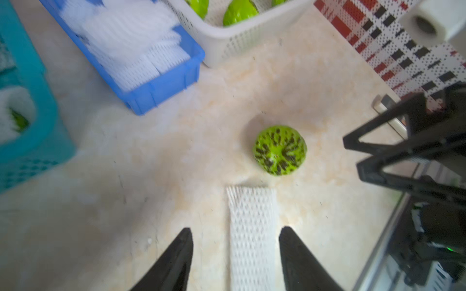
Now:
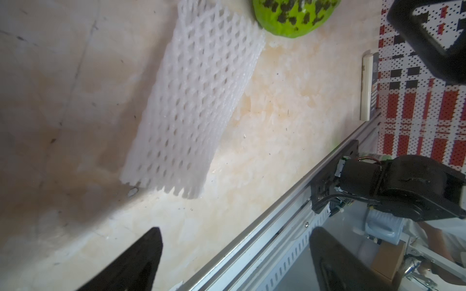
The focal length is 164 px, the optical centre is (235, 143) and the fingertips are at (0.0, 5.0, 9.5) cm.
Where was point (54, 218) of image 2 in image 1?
out of view
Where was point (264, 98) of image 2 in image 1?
[295, 207]
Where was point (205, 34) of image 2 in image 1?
[244, 210]
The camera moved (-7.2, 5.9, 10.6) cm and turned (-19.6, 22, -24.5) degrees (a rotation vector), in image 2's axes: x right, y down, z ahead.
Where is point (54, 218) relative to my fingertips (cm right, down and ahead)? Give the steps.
In image 1: out of view, so can't triangulate
Depth ≈ 9.7 cm
Right of the camera ≈ -10.8 cm
Down from the camera ≈ 4.2 cm
From the fingertips = (right, down, depth) − fingertips = (-10.8, 4.2, 9.7) − (0.0, 5.0, 9.5) = (-10.8, -0.8, 0.2) cm
Is that point where the fingertips would close? no
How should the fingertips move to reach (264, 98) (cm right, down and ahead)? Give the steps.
In image 1: (295, 207)
Lens distortion: small, but non-square pixels can throw off triangulation
Depth ≈ 18.9 cm
Right of the camera ≈ 3.4 cm
Down from the camera ≈ -4.9 cm
From the fingertips = (right, down, depth) − fingertips = (3.4, -4.9, 18.9) − (0.0, 5.0, 9.5) = (3.4, -9.9, 9.4) cm
Is that point where the fingertips would close? no
